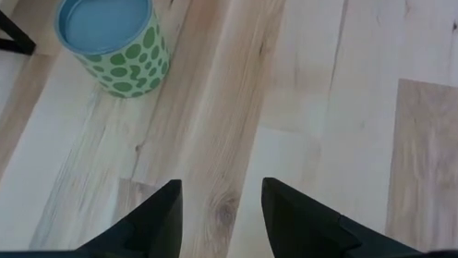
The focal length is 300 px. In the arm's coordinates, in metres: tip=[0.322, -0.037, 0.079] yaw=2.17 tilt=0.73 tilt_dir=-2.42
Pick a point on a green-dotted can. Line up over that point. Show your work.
Green-dotted can: at (115, 34)
Going straight down, the gripper lands at: (225, 220)
Gap right in the picture ≈ -0.064 m
Gap up in the picture ≈ 0.108 m
Picture right, in the arm's axes = (cos(yaw), sin(yaw)) = (cos(2.17), sin(2.17)) = (-0.564, 0.826)
Picture up, in the arm's axes = (-sin(yaw), cos(yaw)) = (-0.826, -0.564)
Move = gap right × picture right + gap up × picture up = -0.064 × (-0.564, 0.826) + 0.108 × (-0.826, -0.564) = (-0.053, -0.114) m
New position = tip + move = (0.322, -0.037) + (-0.053, -0.114) = (0.269, -0.151) m
Length of the move = √((-0.053)² + (-0.114)²) = 0.126 m
Already lined up (within 0.02 m)? 0.126 ≥ 0.02, so no
